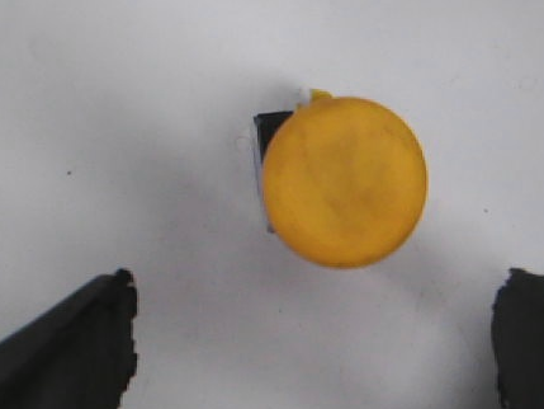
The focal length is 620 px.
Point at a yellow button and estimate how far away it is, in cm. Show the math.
Location: (343, 163)
Opposite edges: (329, 266), (359, 98)
Span in pixels = sqrt((359 - 329)^2 + (266 - 98)^2) = 171 px
True span: about 3.9 cm
Distance from the camera = focal length * true span / span in pixels = 620 * 3.9 / 171 = 14.1 cm
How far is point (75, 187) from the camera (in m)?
0.200
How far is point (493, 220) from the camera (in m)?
0.230
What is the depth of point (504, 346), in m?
0.117
